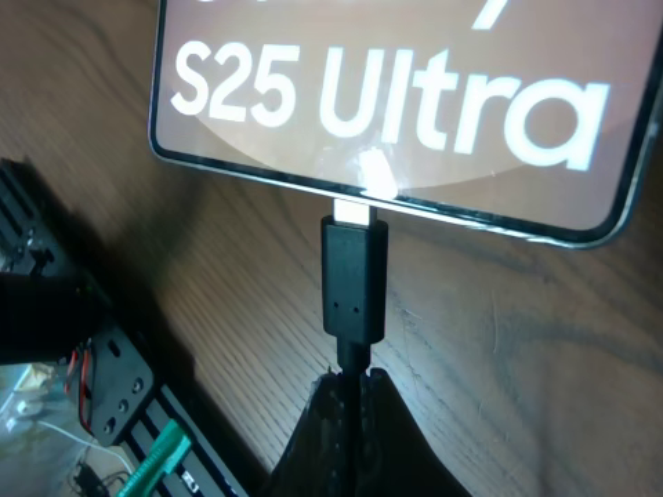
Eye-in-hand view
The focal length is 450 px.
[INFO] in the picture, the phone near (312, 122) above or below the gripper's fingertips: Above.
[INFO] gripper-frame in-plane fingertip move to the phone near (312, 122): Left 0 cm and up 6 cm.
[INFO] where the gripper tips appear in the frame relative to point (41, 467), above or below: Above.
